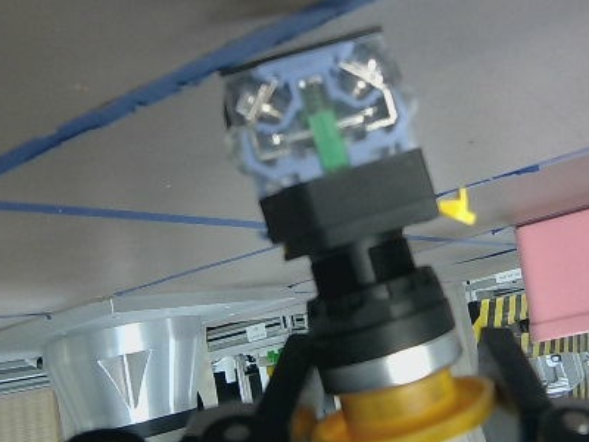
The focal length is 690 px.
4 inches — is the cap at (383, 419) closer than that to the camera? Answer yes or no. No
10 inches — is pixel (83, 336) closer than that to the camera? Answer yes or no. No
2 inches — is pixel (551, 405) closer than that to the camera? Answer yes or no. No
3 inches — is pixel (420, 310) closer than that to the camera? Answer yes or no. No
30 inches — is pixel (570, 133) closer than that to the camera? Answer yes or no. Yes
